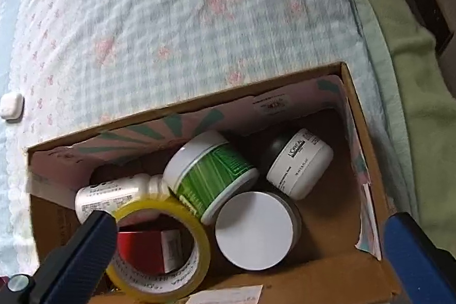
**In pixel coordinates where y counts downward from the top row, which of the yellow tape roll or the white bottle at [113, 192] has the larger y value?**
the yellow tape roll

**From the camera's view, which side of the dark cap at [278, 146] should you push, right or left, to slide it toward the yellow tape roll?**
right

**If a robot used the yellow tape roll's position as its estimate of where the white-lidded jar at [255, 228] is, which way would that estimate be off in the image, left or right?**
left

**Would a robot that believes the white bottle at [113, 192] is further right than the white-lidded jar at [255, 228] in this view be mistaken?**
yes

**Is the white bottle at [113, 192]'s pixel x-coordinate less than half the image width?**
yes

